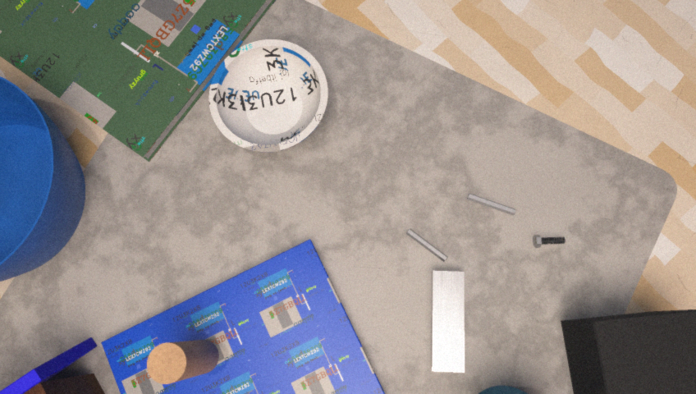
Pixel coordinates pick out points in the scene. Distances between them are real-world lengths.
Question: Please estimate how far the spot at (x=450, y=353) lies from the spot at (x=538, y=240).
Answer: around 96 mm

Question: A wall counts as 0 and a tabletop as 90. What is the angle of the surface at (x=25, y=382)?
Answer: around 77 deg

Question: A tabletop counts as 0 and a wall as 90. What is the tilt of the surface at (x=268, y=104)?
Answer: around 0 deg

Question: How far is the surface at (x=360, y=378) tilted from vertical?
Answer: around 90 deg

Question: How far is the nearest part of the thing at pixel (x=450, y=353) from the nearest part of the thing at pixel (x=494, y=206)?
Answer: around 50 mm

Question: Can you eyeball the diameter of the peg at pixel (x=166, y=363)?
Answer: around 22 mm

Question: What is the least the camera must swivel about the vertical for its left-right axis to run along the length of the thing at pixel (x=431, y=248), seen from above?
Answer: around 38 deg

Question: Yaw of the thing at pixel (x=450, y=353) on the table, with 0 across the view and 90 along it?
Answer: around 88 deg

